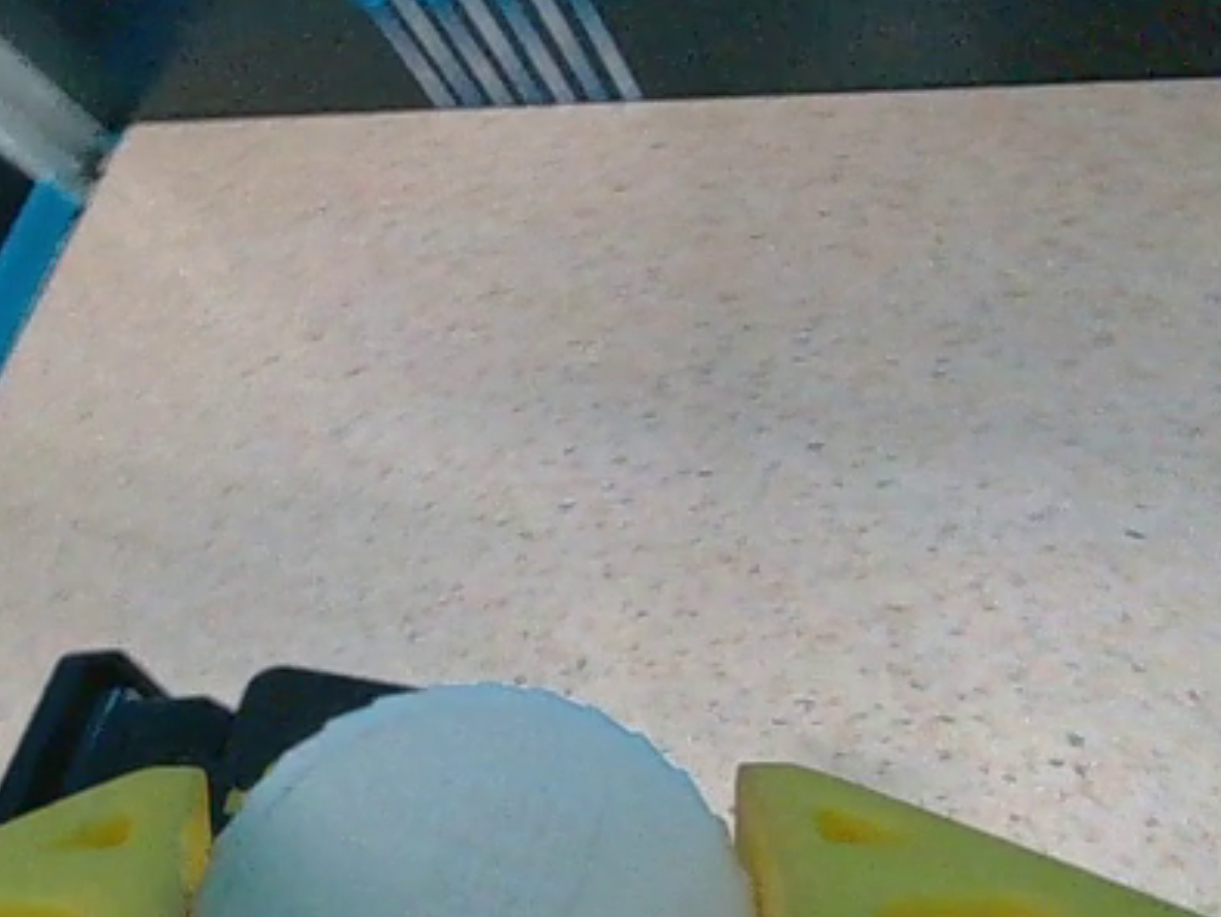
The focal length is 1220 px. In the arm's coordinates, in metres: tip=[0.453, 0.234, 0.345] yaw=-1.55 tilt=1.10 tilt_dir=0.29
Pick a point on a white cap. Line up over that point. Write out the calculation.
White cap: pixel (469, 875)
Going straight down, the gripper lands at: (475, 840)
Gap right in the picture ≈ 0.007 m
Gap up in the picture ≈ -0.005 m
Picture right, in the arm's axes = (cos(yaw), sin(yaw)) = (cos(-1.55), sin(-1.55)) = (0.021, -1.000)
Picture up, in the arm's axes = (-sin(yaw), cos(yaw)) = (1.000, 0.021)
Move = gap right × picture right + gap up × picture up = 0.007 × (0.021, -1.000) + (-0.005) × (1.000, 0.021) = (-0.005, -0.007) m
New position = tip + move = (0.453, 0.234) + (-0.005, -0.007) = (0.448, 0.227) m
Distance to move = √((-0.005)² + (-0.007)²) = 0.009 m
Lined up already (within 0.02 m)? 0.009 < 0.02, so yes
